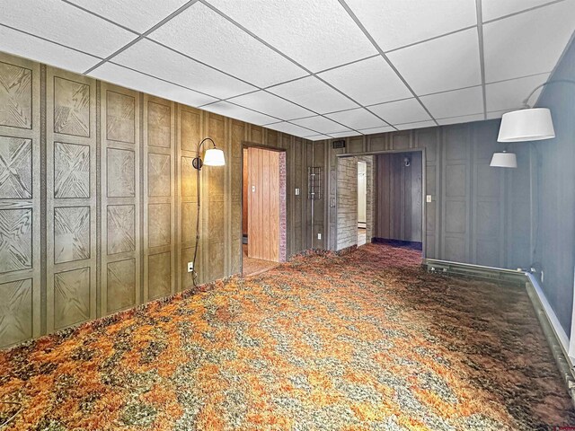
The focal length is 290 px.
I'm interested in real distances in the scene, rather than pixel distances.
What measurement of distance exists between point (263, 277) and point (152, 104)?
9.54 ft

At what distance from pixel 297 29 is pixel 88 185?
245cm

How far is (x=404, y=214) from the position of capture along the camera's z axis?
7.80 metres

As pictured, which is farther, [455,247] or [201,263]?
[455,247]

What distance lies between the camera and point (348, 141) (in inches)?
233

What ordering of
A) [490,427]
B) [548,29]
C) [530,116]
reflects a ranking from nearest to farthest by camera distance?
[490,427], [548,29], [530,116]

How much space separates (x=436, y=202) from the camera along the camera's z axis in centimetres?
500

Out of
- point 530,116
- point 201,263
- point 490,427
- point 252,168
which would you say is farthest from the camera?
point 252,168

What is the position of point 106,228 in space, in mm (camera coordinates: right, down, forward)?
(-1901, 137, 2994)

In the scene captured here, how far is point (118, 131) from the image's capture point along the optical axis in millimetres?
3062

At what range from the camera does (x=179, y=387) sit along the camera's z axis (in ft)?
6.36

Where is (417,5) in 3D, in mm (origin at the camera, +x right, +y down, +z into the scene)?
(795, -1284, 1745)

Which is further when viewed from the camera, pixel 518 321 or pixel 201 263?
pixel 201 263

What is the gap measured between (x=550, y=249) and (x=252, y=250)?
468 cm

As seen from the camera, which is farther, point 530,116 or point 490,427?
point 530,116

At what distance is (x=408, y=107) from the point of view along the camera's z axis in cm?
375

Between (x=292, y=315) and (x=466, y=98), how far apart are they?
10.7 feet

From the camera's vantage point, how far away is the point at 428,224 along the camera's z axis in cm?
509

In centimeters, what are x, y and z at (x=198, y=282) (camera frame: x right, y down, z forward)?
(-125, 94, 399)

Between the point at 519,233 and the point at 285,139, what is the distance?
4.14m

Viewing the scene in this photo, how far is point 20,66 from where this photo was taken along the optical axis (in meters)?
2.40

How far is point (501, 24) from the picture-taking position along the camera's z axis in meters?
1.93

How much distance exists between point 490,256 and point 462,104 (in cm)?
249
